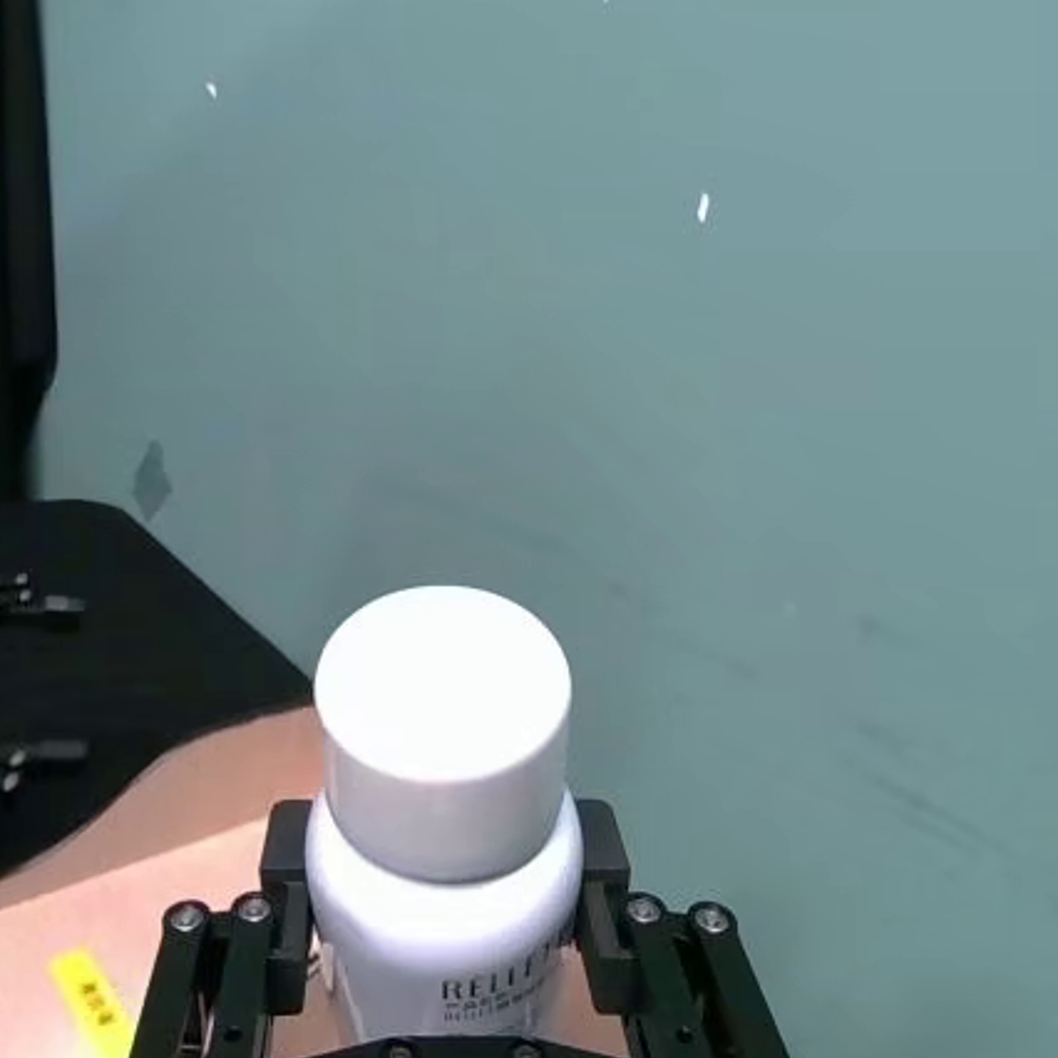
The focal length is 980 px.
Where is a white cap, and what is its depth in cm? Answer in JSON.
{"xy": [443, 763], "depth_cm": 12.0}
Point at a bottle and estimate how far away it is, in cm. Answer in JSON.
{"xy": [443, 858], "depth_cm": 12.7}
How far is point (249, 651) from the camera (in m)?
0.715
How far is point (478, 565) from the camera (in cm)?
55.6
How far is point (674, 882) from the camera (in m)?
0.476
